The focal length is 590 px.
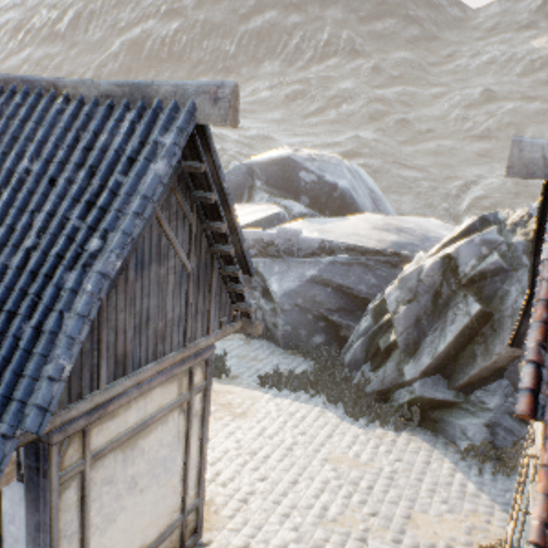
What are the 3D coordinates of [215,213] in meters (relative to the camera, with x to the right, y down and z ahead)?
(-0.70, -0.69, 7.00)

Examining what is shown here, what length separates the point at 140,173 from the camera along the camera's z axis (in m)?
5.44

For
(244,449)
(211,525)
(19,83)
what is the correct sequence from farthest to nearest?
(244,449), (211,525), (19,83)

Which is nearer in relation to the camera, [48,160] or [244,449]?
[48,160]

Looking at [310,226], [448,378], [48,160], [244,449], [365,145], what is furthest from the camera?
[365,145]

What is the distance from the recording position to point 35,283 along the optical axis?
5158mm

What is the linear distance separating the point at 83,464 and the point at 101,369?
37.0 inches

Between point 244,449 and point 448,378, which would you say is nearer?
point 244,449

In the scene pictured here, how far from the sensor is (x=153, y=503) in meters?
7.04

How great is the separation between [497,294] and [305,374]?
4935 millimetres

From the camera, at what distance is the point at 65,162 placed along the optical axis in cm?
583

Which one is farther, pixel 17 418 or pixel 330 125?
pixel 330 125

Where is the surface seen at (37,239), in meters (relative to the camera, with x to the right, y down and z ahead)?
(-2.16, -0.30, 5.39)

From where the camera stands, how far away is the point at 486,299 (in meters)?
13.0

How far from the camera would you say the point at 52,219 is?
18.0 feet

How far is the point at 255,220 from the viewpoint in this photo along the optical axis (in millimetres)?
22633

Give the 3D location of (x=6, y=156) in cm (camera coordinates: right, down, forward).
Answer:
(-273, -118, 608)

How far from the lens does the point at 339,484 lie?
399 inches

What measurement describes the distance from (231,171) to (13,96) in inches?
906

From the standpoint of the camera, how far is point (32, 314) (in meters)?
4.99

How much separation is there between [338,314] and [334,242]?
243 centimetres

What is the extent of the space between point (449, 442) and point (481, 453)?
0.71m

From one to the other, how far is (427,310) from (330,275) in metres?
4.26
